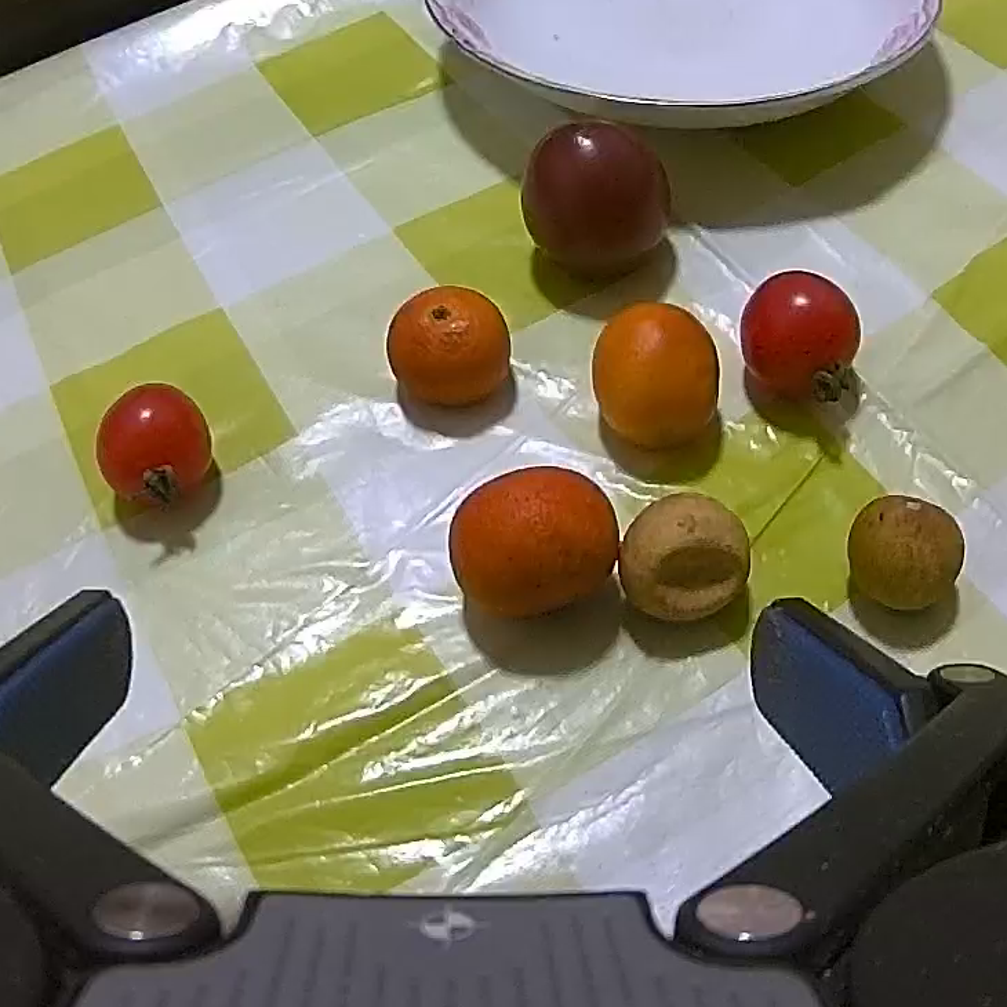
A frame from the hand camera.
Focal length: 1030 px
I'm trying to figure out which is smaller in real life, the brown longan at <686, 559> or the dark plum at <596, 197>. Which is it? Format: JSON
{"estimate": "brown longan"}
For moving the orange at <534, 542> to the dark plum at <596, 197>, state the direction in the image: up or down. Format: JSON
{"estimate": "up"}
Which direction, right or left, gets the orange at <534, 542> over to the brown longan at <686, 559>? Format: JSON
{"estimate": "right"}
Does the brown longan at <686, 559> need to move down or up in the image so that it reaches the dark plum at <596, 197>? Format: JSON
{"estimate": "up"}
